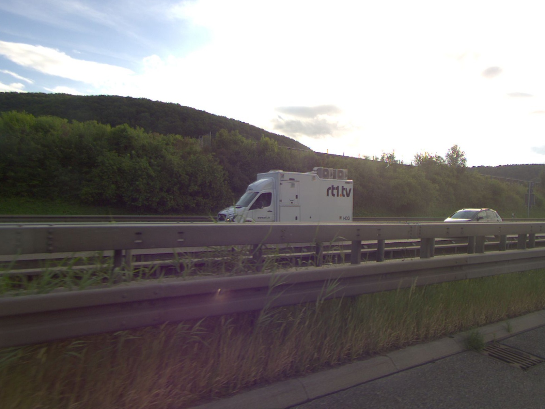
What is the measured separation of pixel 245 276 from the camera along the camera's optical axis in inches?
115

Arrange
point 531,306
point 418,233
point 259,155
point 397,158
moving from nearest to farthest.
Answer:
point 418,233 → point 531,306 → point 259,155 → point 397,158

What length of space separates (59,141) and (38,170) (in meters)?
2.15

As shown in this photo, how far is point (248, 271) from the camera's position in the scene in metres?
3.18

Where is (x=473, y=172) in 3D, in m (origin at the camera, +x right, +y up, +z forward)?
(31.81, 4.85, 52.28)

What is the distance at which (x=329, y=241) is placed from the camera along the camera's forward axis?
11.7ft

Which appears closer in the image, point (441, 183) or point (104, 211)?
point (104, 211)

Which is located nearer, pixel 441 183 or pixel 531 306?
pixel 531 306

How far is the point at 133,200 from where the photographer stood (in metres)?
21.6

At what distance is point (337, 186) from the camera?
1771 centimetres

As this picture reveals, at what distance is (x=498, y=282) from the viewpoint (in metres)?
4.74

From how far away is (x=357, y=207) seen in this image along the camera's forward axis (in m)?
18.5

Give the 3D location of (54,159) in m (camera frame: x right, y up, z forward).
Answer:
(-13.11, 2.62, 20.59)

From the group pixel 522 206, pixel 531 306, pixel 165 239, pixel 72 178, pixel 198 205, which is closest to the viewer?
pixel 165 239

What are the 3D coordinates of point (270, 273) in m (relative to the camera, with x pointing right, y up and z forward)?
(-0.01, -0.56, 2.82)

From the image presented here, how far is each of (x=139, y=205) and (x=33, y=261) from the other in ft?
68.1

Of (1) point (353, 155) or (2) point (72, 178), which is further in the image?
(1) point (353, 155)

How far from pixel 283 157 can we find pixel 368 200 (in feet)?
37.9

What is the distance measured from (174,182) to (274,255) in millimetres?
21213

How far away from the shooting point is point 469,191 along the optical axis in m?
45.1

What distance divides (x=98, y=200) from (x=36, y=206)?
10.9 ft

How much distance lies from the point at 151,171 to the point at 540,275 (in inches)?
808

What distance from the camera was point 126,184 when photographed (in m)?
21.7
